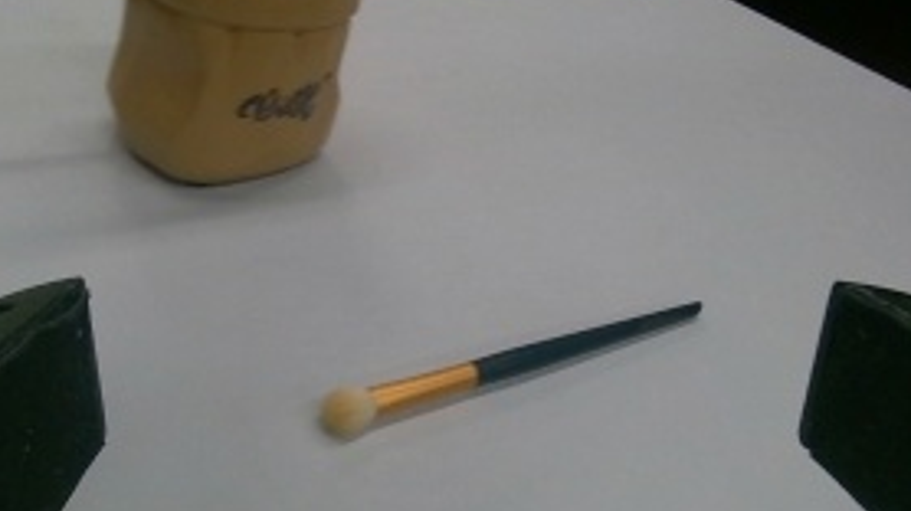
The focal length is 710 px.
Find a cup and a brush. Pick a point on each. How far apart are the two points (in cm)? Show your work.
Cup: at (231, 50), depth ≈ 22.1 cm
Brush: at (503, 365), depth ≈ 21.0 cm
Offset across the image ≈ 12.7 cm
Depth offset = 22.1 - 21.0 = 1.1 cm
Straight-line distance = sqrt(offset across the image^2 + depth offset^2) = sqrt(12.7^2 + 1.1^2) = 12.7 cm
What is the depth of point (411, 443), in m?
0.19
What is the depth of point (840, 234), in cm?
34.2
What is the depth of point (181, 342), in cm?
19.8
